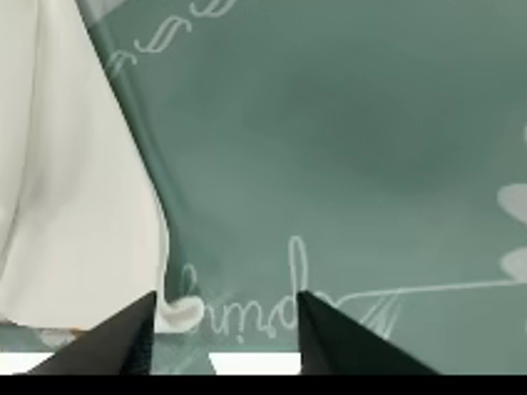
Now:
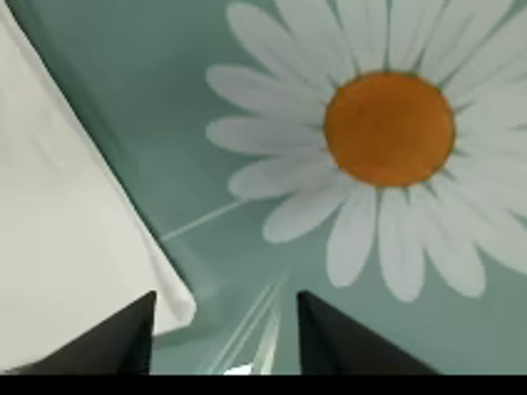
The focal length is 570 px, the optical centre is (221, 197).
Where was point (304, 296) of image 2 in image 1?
on the gripper
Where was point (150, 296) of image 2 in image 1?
on the gripper
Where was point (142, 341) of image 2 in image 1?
on the gripper
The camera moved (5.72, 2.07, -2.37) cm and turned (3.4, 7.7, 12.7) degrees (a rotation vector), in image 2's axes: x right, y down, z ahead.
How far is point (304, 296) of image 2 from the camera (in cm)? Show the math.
In image 1: it moves with the camera, so can't triangulate
Depth ≈ 19.0 cm
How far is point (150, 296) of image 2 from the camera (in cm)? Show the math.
In image 1: it moves with the camera, so can't triangulate
Depth ≈ 18.8 cm
